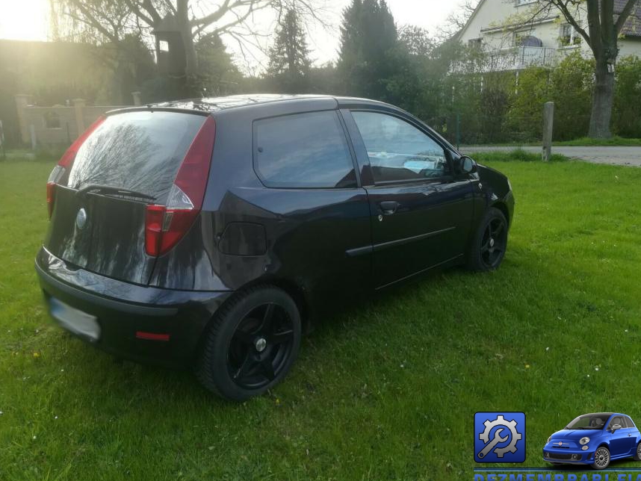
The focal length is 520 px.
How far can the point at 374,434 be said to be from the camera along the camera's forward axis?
262 cm

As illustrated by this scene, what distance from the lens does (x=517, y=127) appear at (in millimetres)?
20439

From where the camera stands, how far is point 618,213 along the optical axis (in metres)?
7.11

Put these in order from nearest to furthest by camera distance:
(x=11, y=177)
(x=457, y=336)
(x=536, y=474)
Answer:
(x=536, y=474) → (x=457, y=336) → (x=11, y=177)

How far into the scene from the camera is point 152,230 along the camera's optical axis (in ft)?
8.37

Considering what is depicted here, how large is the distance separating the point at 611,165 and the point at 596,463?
10.8 meters

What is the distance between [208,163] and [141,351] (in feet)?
3.28

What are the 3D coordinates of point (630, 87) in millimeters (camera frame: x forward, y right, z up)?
(21138, 12658, 6246)

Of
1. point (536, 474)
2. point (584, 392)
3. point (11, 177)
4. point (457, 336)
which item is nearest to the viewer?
point (536, 474)

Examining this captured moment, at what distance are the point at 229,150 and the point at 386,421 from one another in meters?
1.65

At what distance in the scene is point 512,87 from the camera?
2100cm

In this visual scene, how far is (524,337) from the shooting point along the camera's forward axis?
3607 mm

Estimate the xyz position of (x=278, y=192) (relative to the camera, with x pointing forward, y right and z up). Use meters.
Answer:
(2.90, -0.24, 0.27)

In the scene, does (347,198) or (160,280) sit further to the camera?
(347,198)

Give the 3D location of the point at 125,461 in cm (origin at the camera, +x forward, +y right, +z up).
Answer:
(241, -90, -102)

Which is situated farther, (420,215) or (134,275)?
(420,215)

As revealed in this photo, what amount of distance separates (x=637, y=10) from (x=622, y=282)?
29.2 meters

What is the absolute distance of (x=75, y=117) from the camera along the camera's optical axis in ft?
77.4

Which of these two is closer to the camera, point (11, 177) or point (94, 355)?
point (94, 355)

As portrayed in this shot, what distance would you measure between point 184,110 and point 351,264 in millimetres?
1371

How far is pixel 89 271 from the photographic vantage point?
274 cm

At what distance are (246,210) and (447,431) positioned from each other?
153 cm

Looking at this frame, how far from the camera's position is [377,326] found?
3781 millimetres
